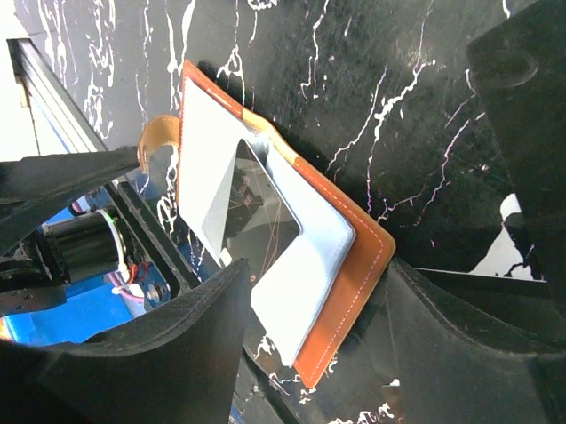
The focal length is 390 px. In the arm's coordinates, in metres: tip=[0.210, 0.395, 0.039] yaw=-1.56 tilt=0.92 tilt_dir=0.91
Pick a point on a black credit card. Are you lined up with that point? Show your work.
Black credit card: at (262, 228)
Spot straight below the gripper: (334, 258)
Gap right in the image ≈ -0.046 m
Gap up in the image ≈ 0.000 m
Image right, in the arm's axes = (cos(yaw), sin(yaw)) = (cos(-1.56), sin(-1.56)) = (0.011, -1.000)
Image up, in the arm's axes = (-sin(yaw), cos(yaw)) = (1.000, 0.011)
Move = gap right × image right + gap up × image up = -0.046 × (0.011, -1.000) + 0.000 × (1.000, 0.011) = (-0.001, 0.046) m
Goal = tip + move = (0.210, 0.395) + (-0.001, 0.046) = (0.209, 0.441) m
Length of the move = √((-0.001)² + 0.046²) = 0.046 m
Lined up (within 0.02 m)? 0.046 ≥ 0.02, so no
